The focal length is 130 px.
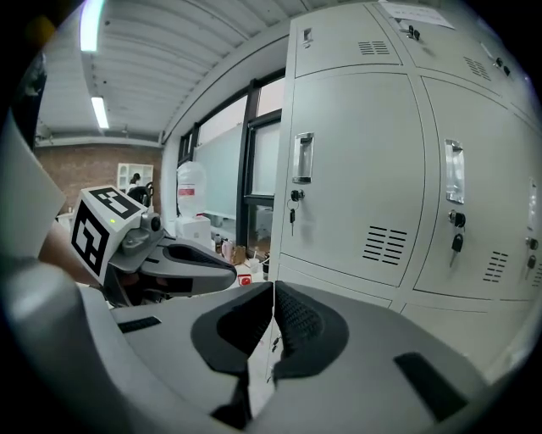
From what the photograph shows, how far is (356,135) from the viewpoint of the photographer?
0.604 feet

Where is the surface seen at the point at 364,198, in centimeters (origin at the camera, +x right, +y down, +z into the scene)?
(15.5, -3.4, 19.3)

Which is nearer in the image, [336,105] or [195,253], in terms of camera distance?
[195,253]

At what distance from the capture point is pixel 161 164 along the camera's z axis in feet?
10.062

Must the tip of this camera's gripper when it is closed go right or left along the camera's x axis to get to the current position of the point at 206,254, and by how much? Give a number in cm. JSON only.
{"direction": "left", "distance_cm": 8.2}

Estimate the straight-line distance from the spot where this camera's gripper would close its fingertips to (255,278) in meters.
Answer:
1.073

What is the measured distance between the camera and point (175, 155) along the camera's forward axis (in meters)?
2.764

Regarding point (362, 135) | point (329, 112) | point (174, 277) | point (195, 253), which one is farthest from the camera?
point (329, 112)

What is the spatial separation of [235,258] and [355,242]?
50.03 inches

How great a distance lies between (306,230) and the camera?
26.2 cm

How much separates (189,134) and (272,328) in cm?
391.8

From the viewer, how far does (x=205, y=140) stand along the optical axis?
80.88 inches

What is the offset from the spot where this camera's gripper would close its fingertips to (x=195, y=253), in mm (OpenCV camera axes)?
(-98, -7, 47)

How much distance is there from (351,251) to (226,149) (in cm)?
192.0

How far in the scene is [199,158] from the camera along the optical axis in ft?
7.109

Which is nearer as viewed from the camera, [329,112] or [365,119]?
[365,119]

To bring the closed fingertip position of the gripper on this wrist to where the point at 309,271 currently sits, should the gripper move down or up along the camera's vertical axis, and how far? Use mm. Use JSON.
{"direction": "down", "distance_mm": 63}

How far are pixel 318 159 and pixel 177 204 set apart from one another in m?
3.966

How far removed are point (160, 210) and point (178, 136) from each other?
2.325 metres

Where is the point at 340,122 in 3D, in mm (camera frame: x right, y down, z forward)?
(127, -185, 197)

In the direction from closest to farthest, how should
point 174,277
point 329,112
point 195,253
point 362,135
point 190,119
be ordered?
1. point 174,277
2. point 195,253
3. point 362,135
4. point 329,112
5. point 190,119

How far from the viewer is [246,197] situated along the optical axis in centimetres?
137.8

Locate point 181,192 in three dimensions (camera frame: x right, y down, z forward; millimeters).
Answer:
(-848, -239, 1022)

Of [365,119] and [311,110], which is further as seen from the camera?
[311,110]

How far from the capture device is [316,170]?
0.780 ft

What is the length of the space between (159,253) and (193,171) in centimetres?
118.4

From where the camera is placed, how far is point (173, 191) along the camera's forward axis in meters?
2.923
